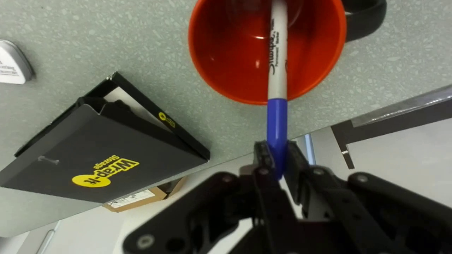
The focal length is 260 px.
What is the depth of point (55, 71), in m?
0.29
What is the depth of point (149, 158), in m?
0.33
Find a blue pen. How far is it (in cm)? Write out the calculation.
Pixel: (277, 104)
Opposite edges: (268, 89), (286, 89)
Apparent size = 286 − 268 = 18 px
True size ≈ 1.2 cm
Distance = focal length × true size ÷ apparent size = 260 × 1.2 ÷ 18 = 17.3 cm
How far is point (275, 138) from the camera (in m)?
0.17
